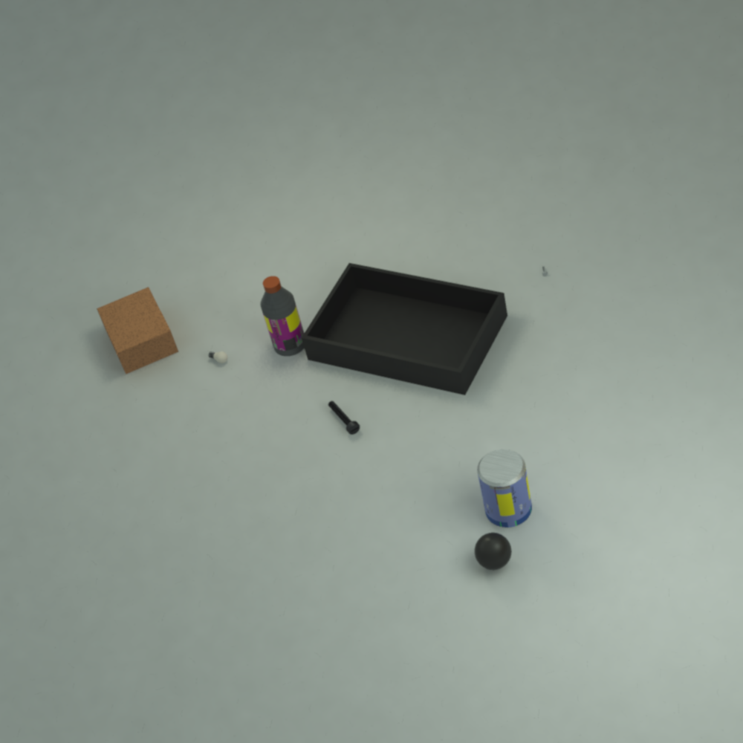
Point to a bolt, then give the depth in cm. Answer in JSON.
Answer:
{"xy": [350, 424], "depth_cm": 260.3}

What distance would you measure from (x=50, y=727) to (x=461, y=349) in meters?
0.932

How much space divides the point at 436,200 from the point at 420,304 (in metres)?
0.284

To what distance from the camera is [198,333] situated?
2851mm

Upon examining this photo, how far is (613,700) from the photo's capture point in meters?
2.190

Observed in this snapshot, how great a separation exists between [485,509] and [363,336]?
47.8 centimetres

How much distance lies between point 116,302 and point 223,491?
487 millimetres

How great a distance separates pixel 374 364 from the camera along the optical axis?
2.680 metres

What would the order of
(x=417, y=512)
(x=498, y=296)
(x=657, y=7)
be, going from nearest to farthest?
(x=417, y=512)
(x=498, y=296)
(x=657, y=7)

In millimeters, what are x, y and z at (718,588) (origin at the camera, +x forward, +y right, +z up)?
(2286, 510, -318)

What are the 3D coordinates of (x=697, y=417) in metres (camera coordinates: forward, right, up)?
(2.512, 0.525, -0.075)

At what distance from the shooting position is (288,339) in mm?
2741

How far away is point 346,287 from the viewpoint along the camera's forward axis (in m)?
2.821

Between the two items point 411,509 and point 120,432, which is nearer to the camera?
point 411,509

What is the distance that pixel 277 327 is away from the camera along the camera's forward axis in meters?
2.718

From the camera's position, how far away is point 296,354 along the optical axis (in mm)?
2770

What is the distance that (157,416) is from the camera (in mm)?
2725

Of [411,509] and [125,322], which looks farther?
[125,322]

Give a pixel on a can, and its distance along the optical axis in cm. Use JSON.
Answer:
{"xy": [504, 488], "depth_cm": 235.2}
